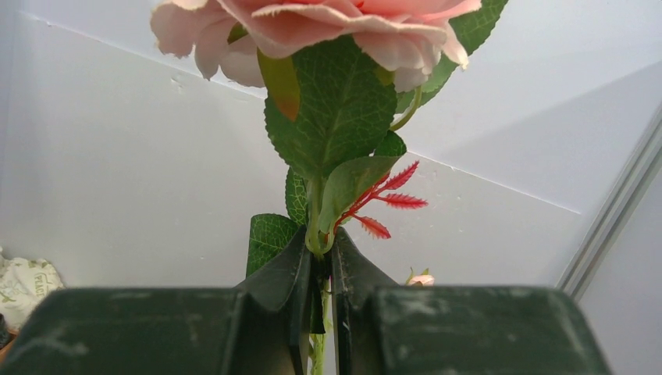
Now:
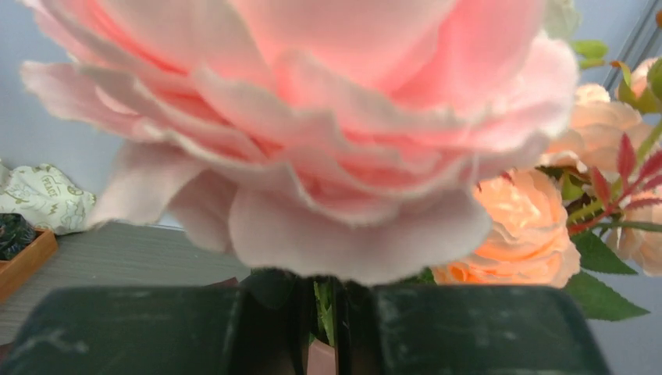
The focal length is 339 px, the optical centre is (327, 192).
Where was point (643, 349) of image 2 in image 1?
out of view
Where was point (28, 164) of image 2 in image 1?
[26, 256]
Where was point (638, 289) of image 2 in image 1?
out of view
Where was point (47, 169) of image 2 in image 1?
[42, 266]
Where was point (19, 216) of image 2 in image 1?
[1, 316]
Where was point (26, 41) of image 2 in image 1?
[75, 160]
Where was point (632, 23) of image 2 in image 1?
[572, 251]
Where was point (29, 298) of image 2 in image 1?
out of view
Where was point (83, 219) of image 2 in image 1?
hidden
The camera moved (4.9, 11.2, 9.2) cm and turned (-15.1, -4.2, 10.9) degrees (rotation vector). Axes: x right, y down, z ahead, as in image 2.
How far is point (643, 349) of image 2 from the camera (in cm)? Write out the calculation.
In image 1: out of view, so can't triangulate
Estimated depth ≈ 46.1 cm
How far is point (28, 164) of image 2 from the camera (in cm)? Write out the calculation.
In image 1: (26, 256)
Lens distortion: small
Without the rotation = (26, 256) rotated by (15.1, 4.2, -10.9) degrees = (84, 214)
Disparity in x = 84 − 28 = 56 px
Pixels from centre = 84 − 327 = -243 px
Depth = (focal length × move right − pixels from centre × move ahead) / disparity = (339 × 4.9 − (-243) × 9.2) / 56 = (1661.1 − (-2235.6)) / 56 = 3896.7 / 56 = 69.6 cm
